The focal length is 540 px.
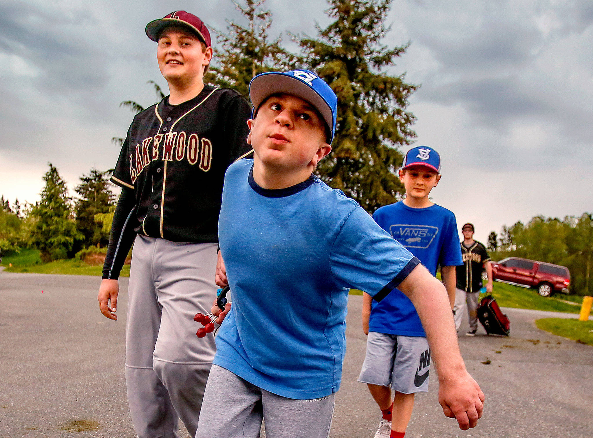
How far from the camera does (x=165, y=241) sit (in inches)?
110

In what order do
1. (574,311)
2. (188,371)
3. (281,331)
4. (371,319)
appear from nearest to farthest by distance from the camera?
(281,331), (188,371), (371,319), (574,311)

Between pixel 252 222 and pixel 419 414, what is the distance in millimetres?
3579

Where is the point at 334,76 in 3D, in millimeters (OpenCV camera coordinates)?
(2050, -7729, 29328)

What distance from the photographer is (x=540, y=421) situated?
4848 millimetres

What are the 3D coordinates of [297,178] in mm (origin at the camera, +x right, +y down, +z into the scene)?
(5, -155, 2070)

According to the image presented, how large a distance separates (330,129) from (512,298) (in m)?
24.9

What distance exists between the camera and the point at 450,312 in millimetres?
1699

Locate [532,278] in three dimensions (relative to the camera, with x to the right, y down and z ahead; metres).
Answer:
(14.31, 3.60, 32.75)

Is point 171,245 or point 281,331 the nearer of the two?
point 281,331

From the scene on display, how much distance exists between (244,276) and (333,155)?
27.3 metres

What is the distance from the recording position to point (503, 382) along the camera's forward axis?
6.36 metres

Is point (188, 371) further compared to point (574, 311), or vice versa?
point (574, 311)

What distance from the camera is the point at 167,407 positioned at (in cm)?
278

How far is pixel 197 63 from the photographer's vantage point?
9.70ft

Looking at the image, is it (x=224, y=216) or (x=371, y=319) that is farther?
(x=371, y=319)

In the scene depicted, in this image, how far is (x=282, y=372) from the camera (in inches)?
79.6

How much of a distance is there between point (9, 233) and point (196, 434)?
5229 cm

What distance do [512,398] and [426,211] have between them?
276 centimetres

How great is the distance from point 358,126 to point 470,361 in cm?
2347

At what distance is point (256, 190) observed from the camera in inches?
82.6

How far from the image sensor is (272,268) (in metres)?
1.97

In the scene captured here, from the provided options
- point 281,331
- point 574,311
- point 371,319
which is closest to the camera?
point 281,331
